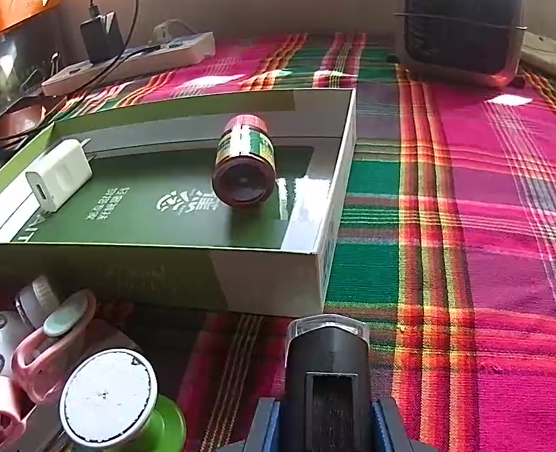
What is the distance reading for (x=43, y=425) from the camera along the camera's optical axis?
0.407ft

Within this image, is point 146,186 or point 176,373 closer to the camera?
point 176,373

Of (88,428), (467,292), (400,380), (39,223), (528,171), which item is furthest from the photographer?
(39,223)

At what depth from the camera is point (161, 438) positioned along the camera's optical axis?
0.121 metres

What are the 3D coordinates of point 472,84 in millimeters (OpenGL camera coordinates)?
(176, 141, -342)

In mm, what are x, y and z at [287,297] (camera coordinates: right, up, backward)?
(3, -26, -151)

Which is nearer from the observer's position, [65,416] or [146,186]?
[65,416]

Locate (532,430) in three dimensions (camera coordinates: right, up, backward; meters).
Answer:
(0.085, -0.065, -0.105)

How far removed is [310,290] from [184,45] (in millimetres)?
432

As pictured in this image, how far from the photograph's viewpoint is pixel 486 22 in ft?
0.974

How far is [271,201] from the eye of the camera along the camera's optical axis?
219mm

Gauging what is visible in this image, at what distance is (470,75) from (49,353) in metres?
0.377

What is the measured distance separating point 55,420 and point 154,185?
0.158m

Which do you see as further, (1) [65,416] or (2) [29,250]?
(2) [29,250]

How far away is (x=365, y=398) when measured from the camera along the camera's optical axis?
103 millimetres

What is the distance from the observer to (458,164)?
9.17 inches

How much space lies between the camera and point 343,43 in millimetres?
481

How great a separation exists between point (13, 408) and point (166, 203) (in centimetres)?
14.0

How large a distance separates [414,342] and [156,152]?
8.82 inches

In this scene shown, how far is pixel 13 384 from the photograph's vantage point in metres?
0.136

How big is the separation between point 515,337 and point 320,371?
0.084m

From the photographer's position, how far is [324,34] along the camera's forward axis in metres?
0.528

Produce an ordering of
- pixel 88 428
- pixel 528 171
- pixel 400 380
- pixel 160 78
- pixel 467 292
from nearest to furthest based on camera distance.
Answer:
1. pixel 88 428
2. pixel 400 380
3. pixel 467 292
4. pixel 528 171
5. pixel 160 78
